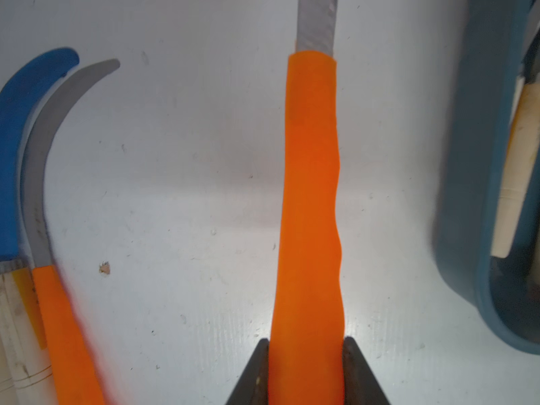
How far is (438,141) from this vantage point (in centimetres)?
18.4

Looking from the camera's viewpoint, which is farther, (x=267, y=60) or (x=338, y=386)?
(x=267, y=60)

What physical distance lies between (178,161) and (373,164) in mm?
163

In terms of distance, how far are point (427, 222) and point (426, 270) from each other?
0.137 feet

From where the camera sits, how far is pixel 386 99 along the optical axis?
184 millimetres

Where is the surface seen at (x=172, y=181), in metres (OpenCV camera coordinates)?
(-0.079, -0.016, 0.192)

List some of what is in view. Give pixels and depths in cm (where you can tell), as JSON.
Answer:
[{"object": "table", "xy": [173, 189], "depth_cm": 19.2}, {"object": "storage box", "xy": [459, 217]}, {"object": "held sickle", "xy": [308, 210]}]

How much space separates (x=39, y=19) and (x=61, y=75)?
0.043 m

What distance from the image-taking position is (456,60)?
17.8 cm

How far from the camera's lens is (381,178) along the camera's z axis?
19.0 centimetres

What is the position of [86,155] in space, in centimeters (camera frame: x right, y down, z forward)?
(-14.8, -3.5, 19.3)

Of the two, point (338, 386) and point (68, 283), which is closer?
point (338, 386)

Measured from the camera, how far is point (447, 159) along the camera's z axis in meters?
0.183

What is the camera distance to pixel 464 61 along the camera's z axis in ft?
0.563

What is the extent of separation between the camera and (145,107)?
0.189 metres

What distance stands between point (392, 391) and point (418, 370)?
0.031 m

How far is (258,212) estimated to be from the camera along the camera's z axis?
193 mm

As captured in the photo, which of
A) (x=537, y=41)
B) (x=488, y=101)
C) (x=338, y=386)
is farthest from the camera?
(x=537, y=41)
